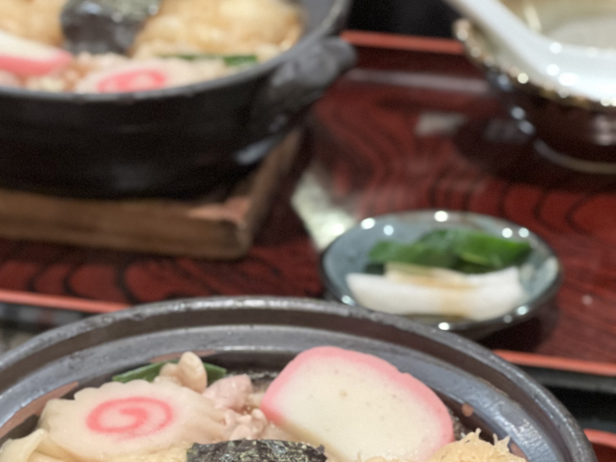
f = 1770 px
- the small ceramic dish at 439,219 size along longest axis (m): 0.095
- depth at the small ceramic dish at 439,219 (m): 0.740
